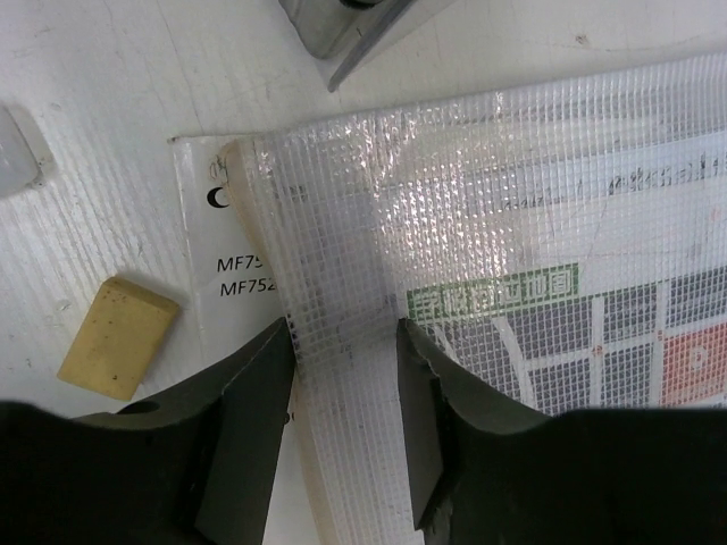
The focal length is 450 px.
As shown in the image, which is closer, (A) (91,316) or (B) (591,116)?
(A) (91,316)

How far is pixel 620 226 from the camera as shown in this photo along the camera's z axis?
172 mm

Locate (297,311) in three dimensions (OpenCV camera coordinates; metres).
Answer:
(-0.022, 0.011, 0.145)

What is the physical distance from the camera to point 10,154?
121 millimetres

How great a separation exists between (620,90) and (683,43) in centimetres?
3.1

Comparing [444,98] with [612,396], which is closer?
[444,98]

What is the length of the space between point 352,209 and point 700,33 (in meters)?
0.146

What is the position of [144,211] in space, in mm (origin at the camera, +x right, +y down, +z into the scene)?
(-66, -20, 134)

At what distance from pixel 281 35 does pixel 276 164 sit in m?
0.037

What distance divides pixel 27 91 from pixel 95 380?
84 mm

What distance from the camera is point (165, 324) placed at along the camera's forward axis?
134 millimetres

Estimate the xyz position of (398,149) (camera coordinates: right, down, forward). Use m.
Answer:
(0.011, -0.042, 0.145)

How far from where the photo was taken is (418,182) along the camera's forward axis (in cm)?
14.9

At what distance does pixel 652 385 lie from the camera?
7.42 inches

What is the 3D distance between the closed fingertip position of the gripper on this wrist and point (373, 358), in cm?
1.6

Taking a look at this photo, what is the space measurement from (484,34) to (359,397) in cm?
13.0

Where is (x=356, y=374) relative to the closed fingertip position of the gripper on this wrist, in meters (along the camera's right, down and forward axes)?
(0.004, 0.017, 0.007)

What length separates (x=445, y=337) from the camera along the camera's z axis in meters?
0.163

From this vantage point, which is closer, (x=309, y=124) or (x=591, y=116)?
(x=309, y=124)

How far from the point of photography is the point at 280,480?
16.4 centimetres

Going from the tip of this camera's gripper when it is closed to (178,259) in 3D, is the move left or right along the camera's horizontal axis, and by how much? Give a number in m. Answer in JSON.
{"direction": "left", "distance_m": 0.052}

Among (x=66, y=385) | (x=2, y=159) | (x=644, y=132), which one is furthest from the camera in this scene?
(x=644, y=132)

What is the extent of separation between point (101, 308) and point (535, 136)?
15.2 cm

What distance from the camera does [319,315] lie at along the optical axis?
5.81 inches

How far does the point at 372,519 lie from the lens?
0.179m

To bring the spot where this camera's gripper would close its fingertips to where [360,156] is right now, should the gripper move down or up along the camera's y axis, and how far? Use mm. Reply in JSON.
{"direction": "up", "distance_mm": 56}

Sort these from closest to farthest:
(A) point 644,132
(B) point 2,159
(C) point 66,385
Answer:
(B) point 2,159 → (C) point 66,385 → (A) point 644,132
